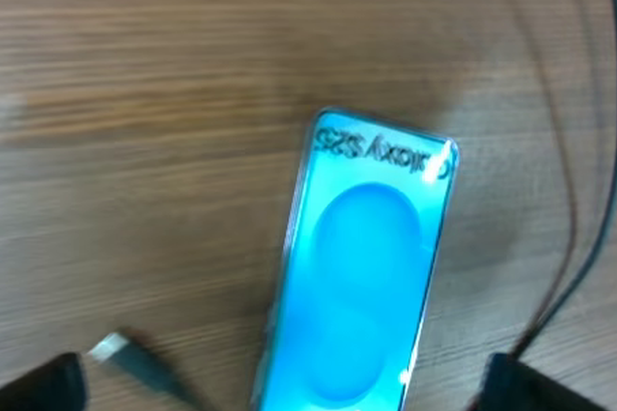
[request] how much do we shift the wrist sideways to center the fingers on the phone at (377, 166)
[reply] Right: 3.7 centimetres
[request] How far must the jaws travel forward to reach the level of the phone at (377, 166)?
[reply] 10.2 centimetres
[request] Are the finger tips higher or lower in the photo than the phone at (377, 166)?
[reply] Lower
